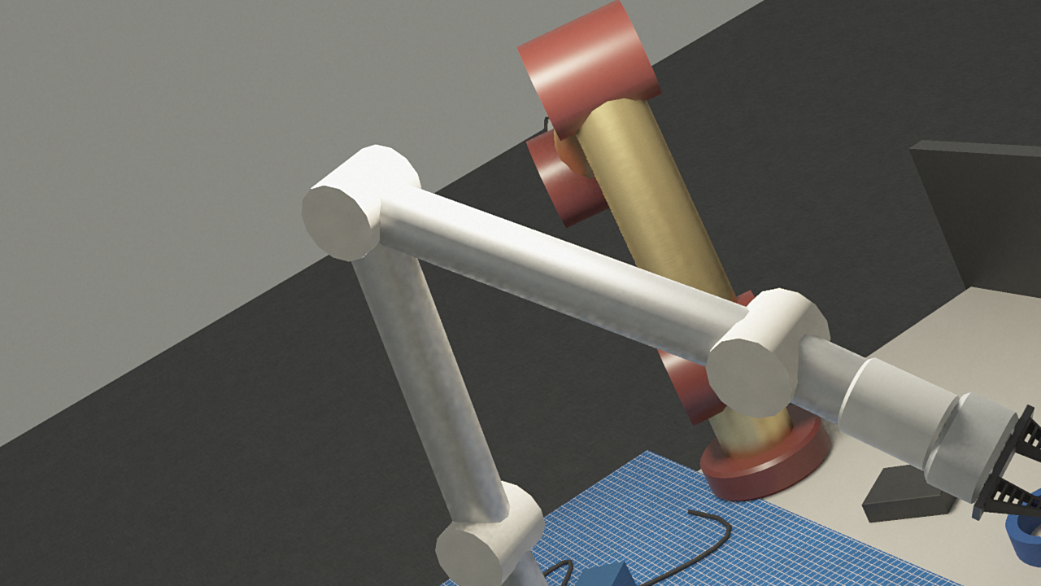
The depth of the box seen at (904, 496) is one hundred sixty-eight centimetres.
The estimated depth of the spot at pixel (199, 349) from the camera is five hundred eighty-three centimetres.
The distance between the lens and the spot at pixel (122, 424) is five hundred forty-five centimetres.
